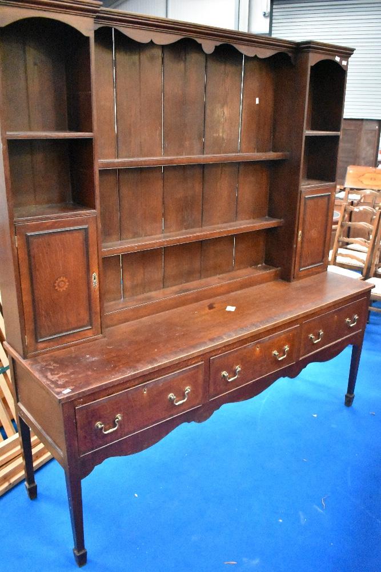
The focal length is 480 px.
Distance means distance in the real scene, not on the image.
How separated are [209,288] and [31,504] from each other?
57.5 inches

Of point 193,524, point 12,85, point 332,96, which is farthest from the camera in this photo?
point 332,96

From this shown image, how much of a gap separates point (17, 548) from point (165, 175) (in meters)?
1.91

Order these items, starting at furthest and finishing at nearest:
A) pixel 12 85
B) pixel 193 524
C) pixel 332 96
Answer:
pixel 332 96 → pixel 193 524 → pixel 12 85

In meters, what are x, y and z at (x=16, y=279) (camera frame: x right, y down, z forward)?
(-0.70, -0.02, 1.95)

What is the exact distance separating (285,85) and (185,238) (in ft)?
3.70

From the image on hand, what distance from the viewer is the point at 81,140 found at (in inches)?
81.9

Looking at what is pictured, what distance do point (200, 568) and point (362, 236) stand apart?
4652 mm

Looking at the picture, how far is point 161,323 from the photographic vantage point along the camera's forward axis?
2.48 metres

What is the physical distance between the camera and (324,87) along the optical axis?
10.1 feet

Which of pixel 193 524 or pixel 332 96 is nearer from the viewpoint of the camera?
pixel 193 524

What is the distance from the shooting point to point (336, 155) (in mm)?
3094

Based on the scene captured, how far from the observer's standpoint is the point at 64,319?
7.04 feet

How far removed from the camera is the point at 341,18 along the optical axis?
18.2ft

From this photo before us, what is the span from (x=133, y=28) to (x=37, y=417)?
1.75 metres

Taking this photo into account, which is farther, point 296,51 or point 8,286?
point 296,51

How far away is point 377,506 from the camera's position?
8.13 feet

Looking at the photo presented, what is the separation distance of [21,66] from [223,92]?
1.11m

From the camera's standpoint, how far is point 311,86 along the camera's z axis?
3078 mm

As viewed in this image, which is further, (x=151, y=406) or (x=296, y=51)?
(x=296, y=51)

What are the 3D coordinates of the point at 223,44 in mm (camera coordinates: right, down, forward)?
(171, -1242, 2490)

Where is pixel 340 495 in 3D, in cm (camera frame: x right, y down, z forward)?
(79, 110, 255)

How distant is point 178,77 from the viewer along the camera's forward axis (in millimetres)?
2443
